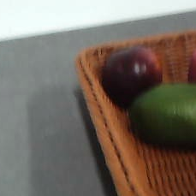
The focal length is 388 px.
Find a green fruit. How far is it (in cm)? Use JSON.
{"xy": [181, 113], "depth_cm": 31.2}
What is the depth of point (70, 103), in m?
0.46
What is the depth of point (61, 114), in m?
0.44
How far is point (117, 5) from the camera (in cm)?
69.7
